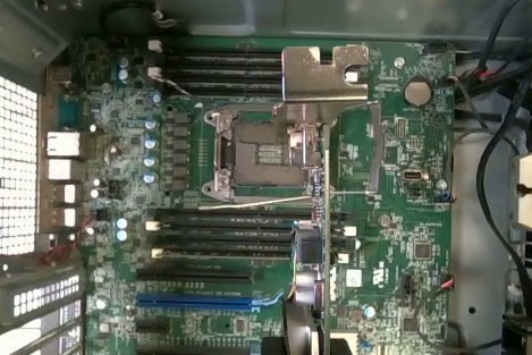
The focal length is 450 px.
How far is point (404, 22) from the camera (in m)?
0.313
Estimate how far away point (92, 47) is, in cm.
34.9
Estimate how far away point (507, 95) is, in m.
0.347
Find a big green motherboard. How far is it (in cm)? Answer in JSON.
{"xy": [187, 255], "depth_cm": 34.7}
